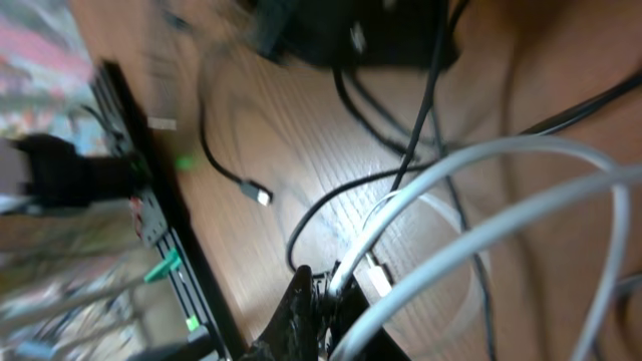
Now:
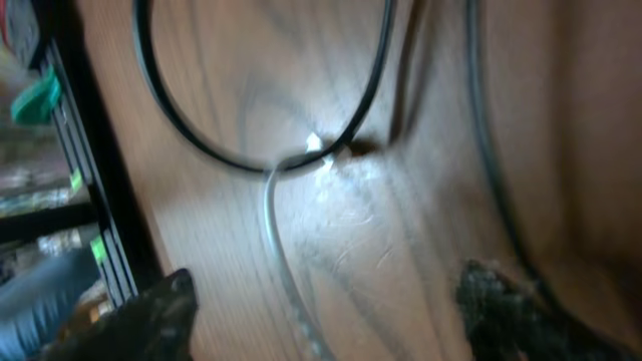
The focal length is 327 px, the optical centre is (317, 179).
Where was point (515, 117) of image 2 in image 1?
[465, 294]
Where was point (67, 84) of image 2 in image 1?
[184, 256]
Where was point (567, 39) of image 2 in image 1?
[477, 263]
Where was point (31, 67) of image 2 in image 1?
[154, 245]
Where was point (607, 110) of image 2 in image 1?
[500, 293]
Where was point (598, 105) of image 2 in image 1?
[496, 291]
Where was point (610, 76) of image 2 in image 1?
[497, 279]
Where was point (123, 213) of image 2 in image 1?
[232, 342]
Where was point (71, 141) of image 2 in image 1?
[188, 294]
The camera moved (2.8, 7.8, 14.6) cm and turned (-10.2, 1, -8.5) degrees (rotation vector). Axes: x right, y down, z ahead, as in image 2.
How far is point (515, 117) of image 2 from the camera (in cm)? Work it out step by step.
Match in image 1: (465, 294)
Lens distortion: small
With the camera's turn undone = (465, 294) rotated by (10.2, -1, 8.5) degrees = (438, 250)
Disparity in y = 250 - 117 = 133 px
Pixels from centre = 250 - 179 = 71 px
Depth = (focal length * move down - pixels from centre * move ahead) / disparity = (327 * 7.8 - 71 * 14.6) / 133 = (2550.6 - 1036.6) / 133 = 1514 / 133 = 11.4 cm
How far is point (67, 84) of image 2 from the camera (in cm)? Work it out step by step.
Match in image 1: (184, 256)
Lens distortion: small
With the camera's turn undone = (184, 256) rotated by (10.2, -1, 8.5) degrees = (175, 177)
Disparity in x = 175 - 67 = 108 px
Pixels from centre = 175 - 317 = -142 px
Depth = (focal length * move right - pixels from centre * move ahead) / disparity = (327 * 2.8 - (-142) * 14.6) / 108 = (915.6 - (-2073.2)) / 108 = 2988.8 / 108 = 27.7 cm
